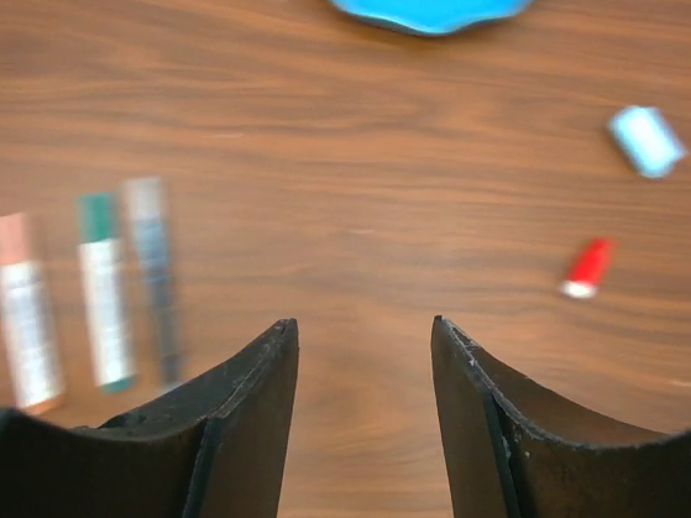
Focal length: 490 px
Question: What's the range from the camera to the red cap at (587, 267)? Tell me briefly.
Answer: Around 11.8 inches.

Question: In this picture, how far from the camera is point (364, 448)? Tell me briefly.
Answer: I'd say 11.8 inches.

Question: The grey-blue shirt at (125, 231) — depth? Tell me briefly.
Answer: I can't answer that: there isn't a grey-blue shirt in the photo.

